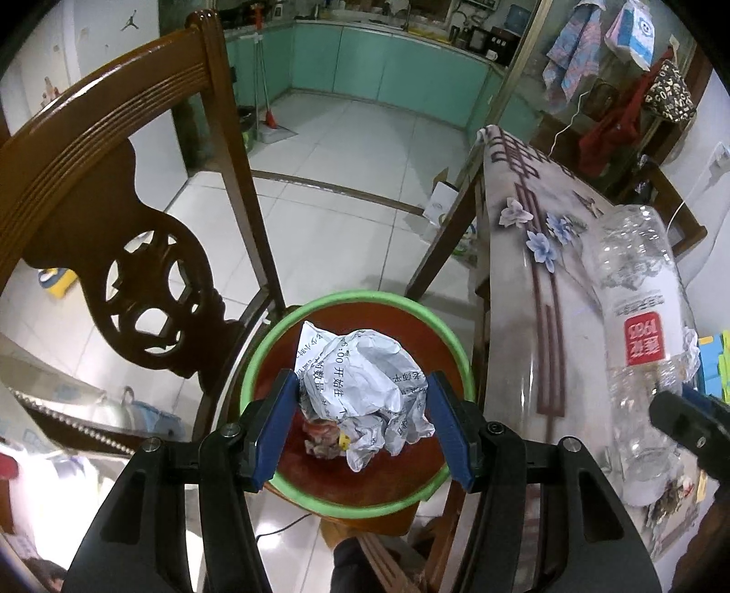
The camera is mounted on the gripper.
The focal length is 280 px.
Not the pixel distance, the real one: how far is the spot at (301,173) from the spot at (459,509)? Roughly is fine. 1.5 m
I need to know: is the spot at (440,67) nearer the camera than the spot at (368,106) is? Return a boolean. true
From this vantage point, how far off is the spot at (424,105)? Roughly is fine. 2.0 m
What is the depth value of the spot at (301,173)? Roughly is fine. 1.4 m
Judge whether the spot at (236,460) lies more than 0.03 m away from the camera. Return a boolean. true
